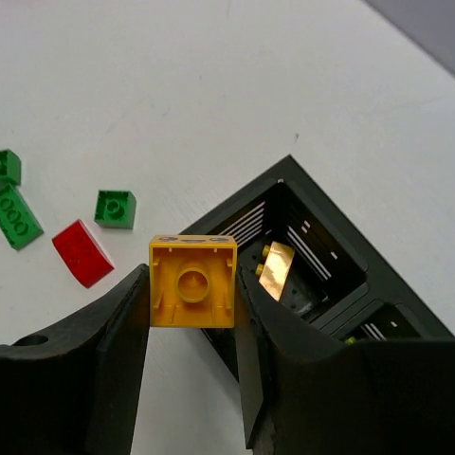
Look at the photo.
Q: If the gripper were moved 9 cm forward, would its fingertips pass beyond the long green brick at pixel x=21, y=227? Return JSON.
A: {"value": false}
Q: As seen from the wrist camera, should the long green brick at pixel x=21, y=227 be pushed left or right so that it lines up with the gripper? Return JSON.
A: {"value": "right"}
